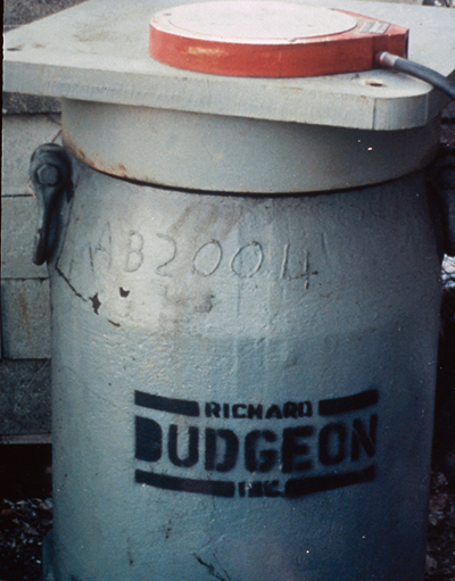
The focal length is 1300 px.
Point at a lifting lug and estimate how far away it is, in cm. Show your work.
Position in the image: (49, 196)
Edge pixels: (44, 262), (52, 143)
Span in pixels = √((52 - 44)² + (262 - 143)²) = 119 px
Actual span ≈ 14.0 cm
Distance = focal length × actual span / span in pixels = 1300 × 14.0 / 119 = 152.9 cm
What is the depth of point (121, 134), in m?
1.445
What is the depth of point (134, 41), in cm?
149.0
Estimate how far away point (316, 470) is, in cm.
149.7
